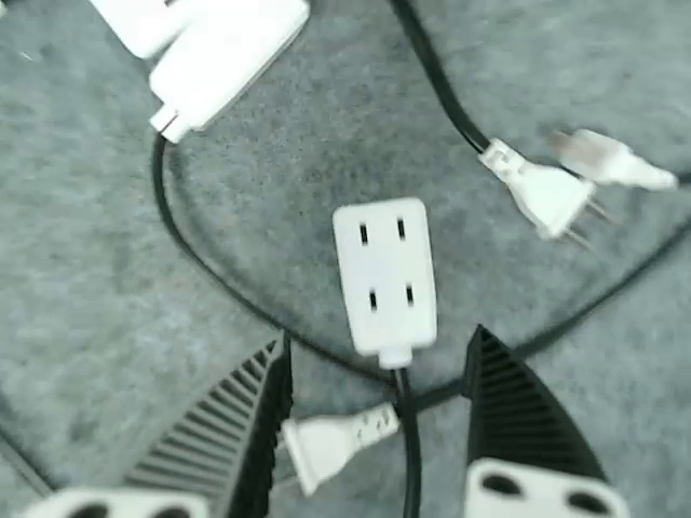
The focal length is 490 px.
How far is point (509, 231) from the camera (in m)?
0.180
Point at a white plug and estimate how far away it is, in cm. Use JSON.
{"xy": [322, 442], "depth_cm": 16.5}
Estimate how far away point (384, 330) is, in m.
0.160
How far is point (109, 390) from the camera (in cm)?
16.9
